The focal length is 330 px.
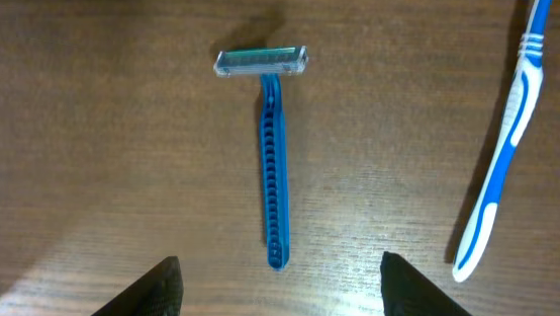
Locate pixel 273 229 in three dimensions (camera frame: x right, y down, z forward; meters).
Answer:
(-0.004, 0.038, 0.175)

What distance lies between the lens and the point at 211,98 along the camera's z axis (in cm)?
16.5

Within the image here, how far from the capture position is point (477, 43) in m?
0.162

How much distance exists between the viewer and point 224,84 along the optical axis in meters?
0.163

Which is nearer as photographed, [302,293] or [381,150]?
[381,150]

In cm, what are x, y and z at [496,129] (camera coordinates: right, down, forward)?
(11.4, -1.5, 17.4)

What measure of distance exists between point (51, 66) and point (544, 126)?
0.255 m

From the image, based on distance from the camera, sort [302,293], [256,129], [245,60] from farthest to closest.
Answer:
[302,293]
[256,129]
[245,60]

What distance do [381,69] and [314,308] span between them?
0.143 m

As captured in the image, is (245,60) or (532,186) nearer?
(245,60)

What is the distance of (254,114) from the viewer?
16.7 cm

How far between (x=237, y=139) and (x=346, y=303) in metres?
0.120

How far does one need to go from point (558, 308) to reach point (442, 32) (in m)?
0.185

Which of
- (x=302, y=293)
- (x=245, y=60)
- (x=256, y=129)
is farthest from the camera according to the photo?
(x=302, y=293)

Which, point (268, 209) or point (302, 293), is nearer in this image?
point (268, 209)

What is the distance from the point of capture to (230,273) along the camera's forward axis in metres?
0.193

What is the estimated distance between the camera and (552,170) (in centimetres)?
18.1

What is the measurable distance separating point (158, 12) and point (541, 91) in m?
0.195

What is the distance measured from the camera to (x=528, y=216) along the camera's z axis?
18.9 centimetres

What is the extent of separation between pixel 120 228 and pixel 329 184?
0.390ft

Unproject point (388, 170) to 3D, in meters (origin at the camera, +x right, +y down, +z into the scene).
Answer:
(0.058, 0.007, 0.178)

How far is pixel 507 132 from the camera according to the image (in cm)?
16.3

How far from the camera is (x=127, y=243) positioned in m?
0.185
